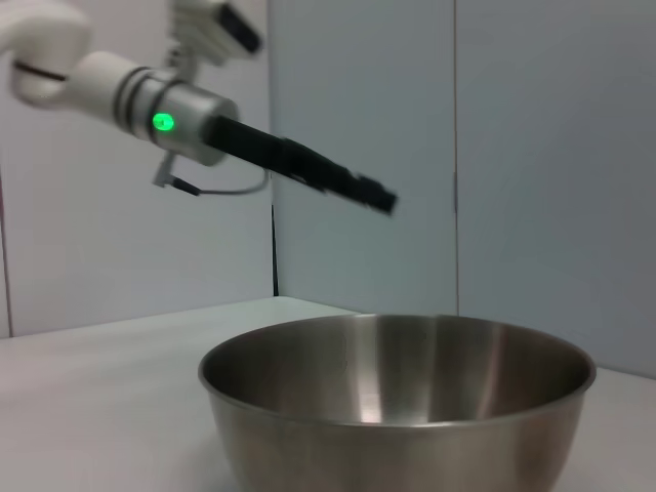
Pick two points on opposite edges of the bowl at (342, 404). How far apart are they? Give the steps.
True size ≈ 17.8 cm
Edge pixels: (211, 403), (581, 403)
Size in the image = 581 − 211 = 370 px
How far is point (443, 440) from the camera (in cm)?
25.7
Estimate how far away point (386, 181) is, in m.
0.817
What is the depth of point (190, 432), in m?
0.481
